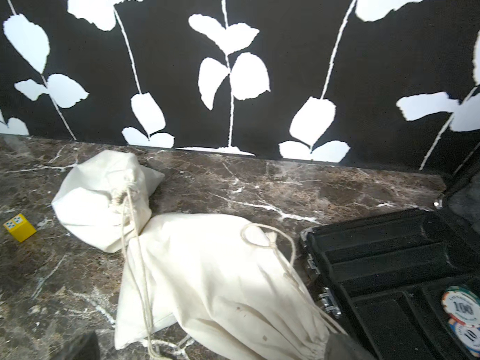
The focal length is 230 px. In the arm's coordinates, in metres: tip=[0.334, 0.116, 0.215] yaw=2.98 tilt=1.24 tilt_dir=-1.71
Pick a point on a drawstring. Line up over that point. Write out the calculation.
Drawstring: pixel (333, 324)
Going straight down, the gripper lands: below the picture
Offset right in the picture ≈ 0.092 m
Offset up in the picture ≈ 0.039 m
Picture right, in the arm's axes = (cos(yaw), sin(yaw)) = (cos(2.98), sin(2.98)) = (-0.987, 0.161)
Picture up, in the arm's axes = (-sin(yaw), cos(yaw)) = (-0.161, -0.987)
Move = offset right × picture right + offset up × picture up = 0.092 × (-0.987, 0.161) + 0.039 × (-0.161, -0.987) = (-0.097, -0.024) m
Goal = tip + move = (0.334, 0.116) + (-0.097, -0.024) = (0.237, 0.092) m
Distance to move = √((-0.097)² + (-0.024)²) = 0.100 m
Lined up already (within 0.02 m)? 0.100 ≥ 0.02, so no
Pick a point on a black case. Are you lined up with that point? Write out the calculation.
Black case: pixel (387, 262)
Going straight down, the gripper lands: below the picture
Offset right in the picture ≈ 0.226 m
Offset up in the picture ≈ 0.145 m
Picture right, in the arm's axes = (cos(yaw), sin(yaw)) = (cos(2.98), sin(2.98)) = (-0.987, 0.161)
Picture up, in the arm's axes = (-sin(yaw), cos(yaw)) = (-0.161, -0.987)
Move = offset right × picture right + offset up × picture up = 0.226 × (-0.987, 0.161) + 0.145 × (-0.161, -0.987) = (-0.246, -0.107) m
Goal = tip + move = (0.334, 0.116) + (-0.246, -0.107) = (0.088, 0.009) m
Distance to move = √((-0.246)² + (-0.107)²) = 0.268 m
Lined up (within 0.02 m)? 0.268 ≥ 0.02, so no
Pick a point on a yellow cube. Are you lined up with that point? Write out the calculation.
Yellow cube: pixel (18, 226)
Going straight down, the gripper lands: below the picture
Offset right in the picture ≈ -0.335 m
Offset up in the picture ≈ 0.223 m
Picture right, in the arm's axes = (cos(yaw), sin(yaw)) = (cos(2.98), sin(2.98)) = (-0.987, 0.161)
Picture up, in the arm's axes = (-sin(yaw), cos(yaw)) = (-0.161, -0.987)
Move = offset right × picture right + offset up × picture up = -0.335 × (-0.987, 0.161) + 0.223 × (-0.161, -0.987) = (0.295, -0.274) m
Goal = tip + move = (0.334, 0.116) + (0.295, -0.274) = (0.629, -0.158) m
Distance to move = √(0.295² + (-0.274)²) = 0.403 m
Lined up (within 0.02 m)? 0.403 ≥ 0.02, so no
